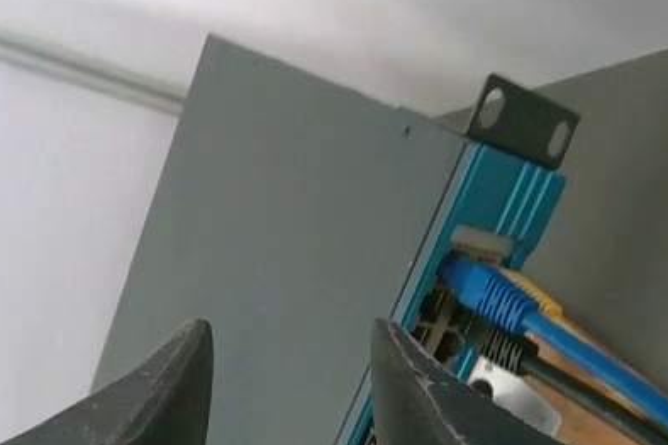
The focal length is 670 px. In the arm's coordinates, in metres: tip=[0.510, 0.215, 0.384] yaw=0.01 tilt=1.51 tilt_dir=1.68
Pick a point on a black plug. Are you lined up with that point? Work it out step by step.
Black plug: pixel (497, 347)
Going straight down, the gripper lands at: (559, 399)
Offset right in the image ~ -0.013 m
Offset up in the image ~ 0.020 m
Image right, in the arm's axes = (cos(yaw), sin(yaw)) = (cos(0.01), sin(0.01)) = (1.000, 0.010)
Image up, in the arm's axes = (-sin(yaw), cos(yaw)) = (-0.010, 1.000)
Move = offset right * image right + offset up * image up = -0.013 * (1.000, 0.010) + 0.020 * (-0.010, 1.000) = (-0.013, 0.020) m
Goal = tip + move = (0.510, 0.215) + (-0.013, 0.020) = (0.497, 0.235) m
Distance to move = sqrt((-0.013)**2 + 0.020**2) = 0.024 m
Lined up (within 0.02 m)? 0.024 >= 0.02, so no
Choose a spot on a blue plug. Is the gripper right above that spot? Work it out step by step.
Blue plug: pixel (484, 289)
Going straight down, the gripper lands at: (559, 399)
Offset right in the image ~ -0.005 m
Offset up in the image ~ 0.033 m
Image right, in the arm's axes = (cos(yaw), sin(yaw)) = (cos(0.01), sin(0.01)) = (1.000, 0.010)
Image up, in the arm's axes = (-sin(yaw), cos(yaw)) = (-0.010, 1.000)
Move = offset right * image right + offset up * image up = -0.005 * (1.000, 0.010) + 0.033 * (-0.010, 1.000) = (-0.005, 0.033) m
Goal = tip + move = (0.510, 0.215) + (-0.005, 0.033) = (0.505, 0.248) m
Distance to move = sqrt((-0.005)**2 + 0.033**2) = 0.033 m
Lined up (within 0.02 m)? 0.033 >= 0.02, so no
